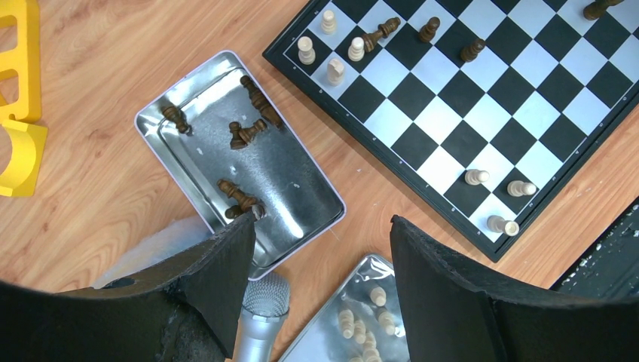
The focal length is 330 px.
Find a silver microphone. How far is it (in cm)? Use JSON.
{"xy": [267, 294], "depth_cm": 30.3}
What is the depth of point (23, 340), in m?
0.038
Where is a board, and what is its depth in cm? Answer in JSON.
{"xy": [513, 113], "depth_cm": 32.6}
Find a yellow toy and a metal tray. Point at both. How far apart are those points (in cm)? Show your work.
Yellow toy: pixel (22, 142), depth ≈ 33.2 cm
Metal tray: pixel (276, 173), depth ≈ 34.4 cm
Gap across the image ≈ 26.1 cm
Depth gap = 34.4 − 33.2 = 1.2 cm
Total distance = √(gap across the image² + depth gap²) = √(26.1² + 1.2²) = 26.1 cm
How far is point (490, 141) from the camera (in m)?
0.326
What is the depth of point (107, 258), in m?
0.346
